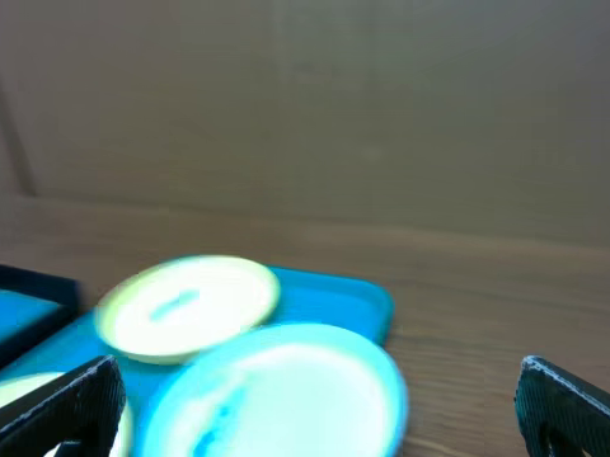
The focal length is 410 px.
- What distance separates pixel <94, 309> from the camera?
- ~47.5 centimeters
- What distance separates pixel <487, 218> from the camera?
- ~56.9 centimeters
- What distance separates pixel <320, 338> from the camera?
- ~36.5 centimeters
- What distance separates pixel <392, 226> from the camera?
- ~62.9 centimeters
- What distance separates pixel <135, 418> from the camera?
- ~32.7 centimeters
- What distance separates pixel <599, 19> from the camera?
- ~43.9 centimeters
